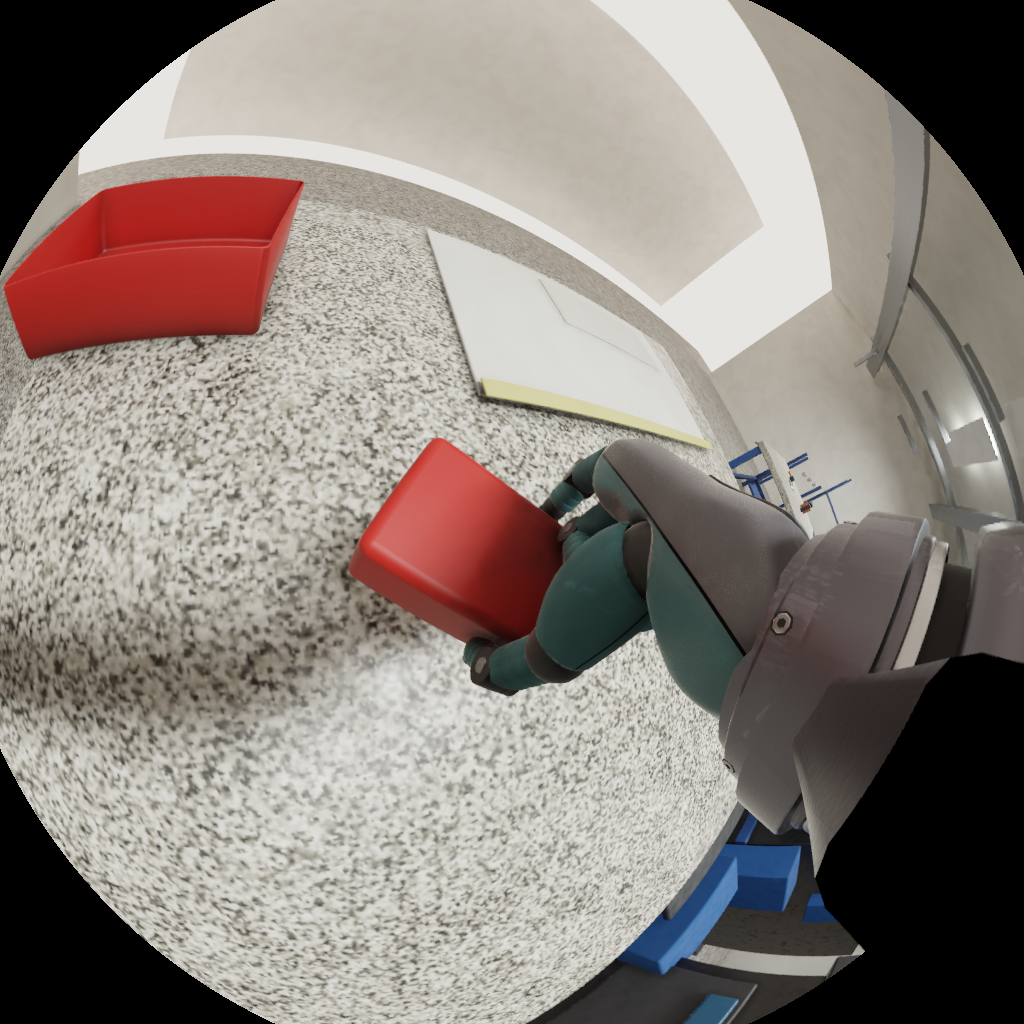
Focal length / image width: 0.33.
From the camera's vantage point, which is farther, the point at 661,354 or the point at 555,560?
the point at 661,354

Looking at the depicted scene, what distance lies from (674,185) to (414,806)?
8813mm

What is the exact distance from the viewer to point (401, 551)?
0.406ft

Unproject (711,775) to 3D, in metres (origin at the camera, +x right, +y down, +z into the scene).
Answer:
(0.349, 0.460, 0.394)

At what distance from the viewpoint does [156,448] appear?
16.8 cm

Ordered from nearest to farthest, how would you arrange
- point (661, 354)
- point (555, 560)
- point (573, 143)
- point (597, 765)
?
point (555, 560), point (597, 765), point (661, 354), point (573, 143)

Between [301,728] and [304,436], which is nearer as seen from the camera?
[301,728]

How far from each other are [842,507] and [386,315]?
8.41 m

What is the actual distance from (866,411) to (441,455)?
8.66 metres

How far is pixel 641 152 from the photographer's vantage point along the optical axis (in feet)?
11.26

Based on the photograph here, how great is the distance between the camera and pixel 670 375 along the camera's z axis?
106.2 cm

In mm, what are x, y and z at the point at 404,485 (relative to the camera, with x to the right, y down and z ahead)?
(-44, -11, 136)

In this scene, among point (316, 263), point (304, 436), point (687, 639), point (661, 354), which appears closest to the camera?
point (687, 639)

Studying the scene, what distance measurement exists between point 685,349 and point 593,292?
4.04 m

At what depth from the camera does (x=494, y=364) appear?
44.4 cm

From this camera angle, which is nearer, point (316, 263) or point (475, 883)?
point (475, 883)

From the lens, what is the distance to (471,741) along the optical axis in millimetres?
241

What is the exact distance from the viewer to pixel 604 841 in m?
0.25

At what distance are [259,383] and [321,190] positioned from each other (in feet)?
11.50

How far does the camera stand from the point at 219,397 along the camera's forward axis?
21.8 cm

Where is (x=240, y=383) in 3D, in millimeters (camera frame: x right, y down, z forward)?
(-258, -122, 235)

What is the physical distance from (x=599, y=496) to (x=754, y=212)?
10.68 meters

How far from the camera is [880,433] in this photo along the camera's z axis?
387.8 cm
